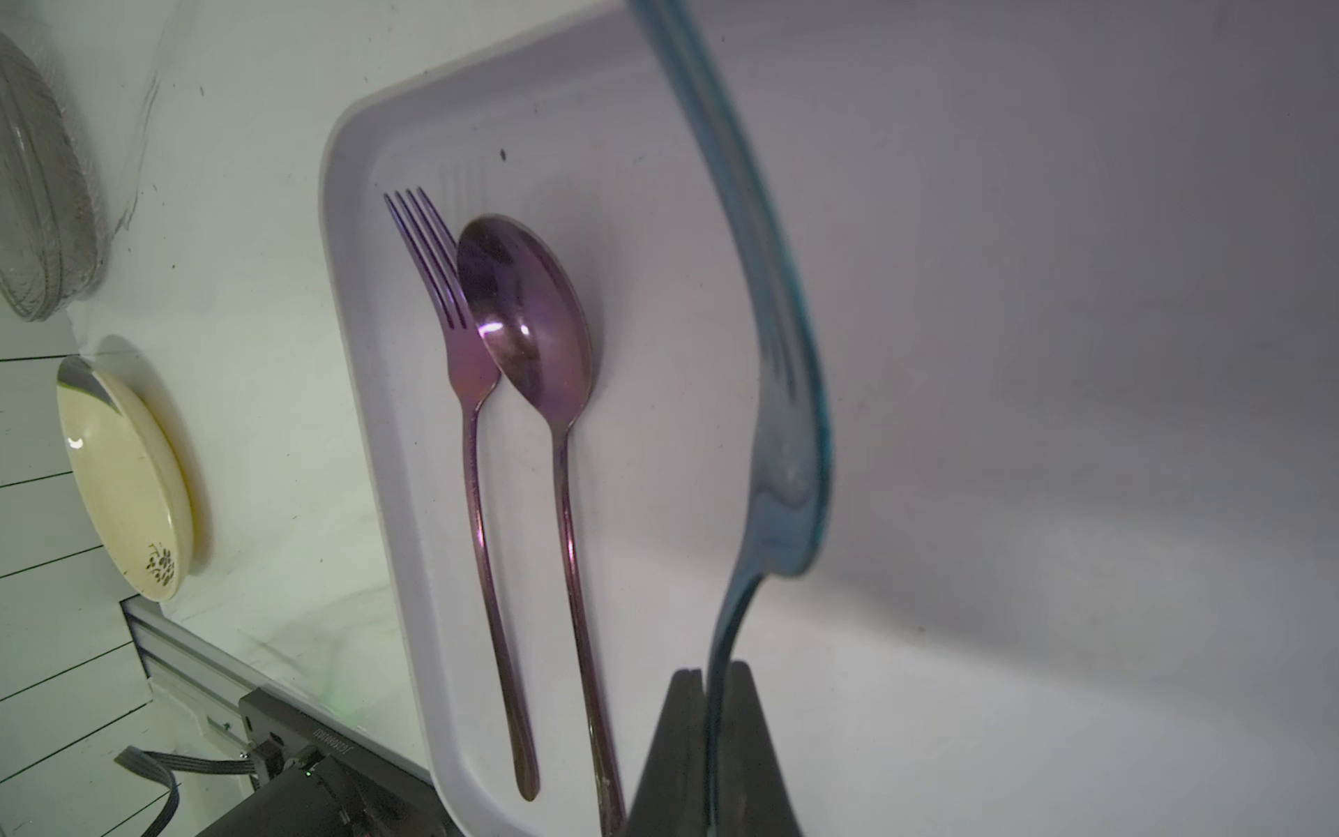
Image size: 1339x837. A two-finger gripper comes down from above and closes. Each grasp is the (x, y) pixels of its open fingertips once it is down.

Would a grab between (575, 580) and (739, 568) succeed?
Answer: No

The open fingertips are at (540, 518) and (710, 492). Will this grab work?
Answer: No

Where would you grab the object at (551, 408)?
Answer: [[459, 315], [679, 309]]

